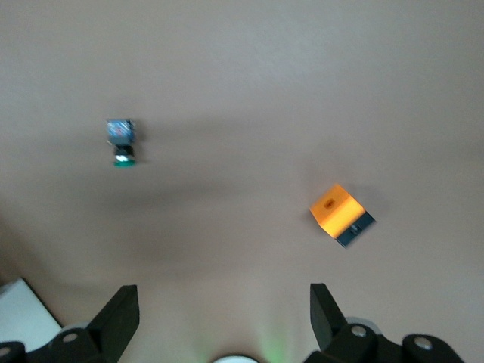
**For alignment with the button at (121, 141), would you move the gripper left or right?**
left

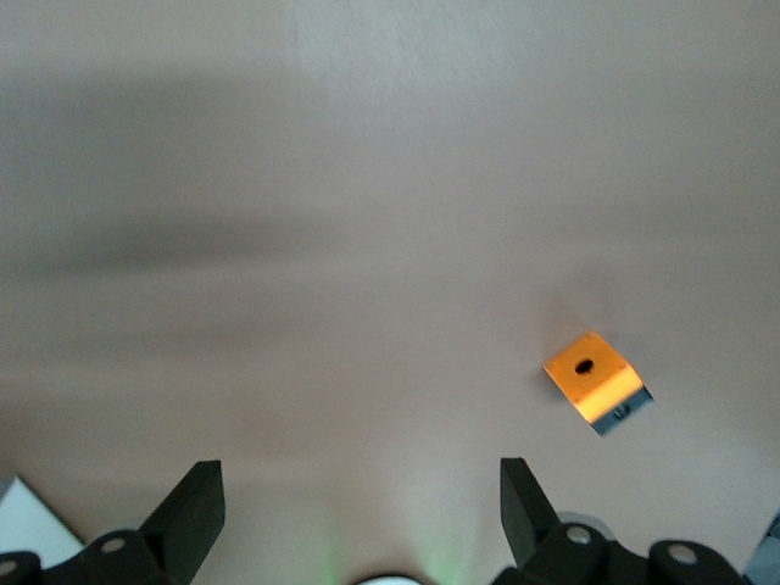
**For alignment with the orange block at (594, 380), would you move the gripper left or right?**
right

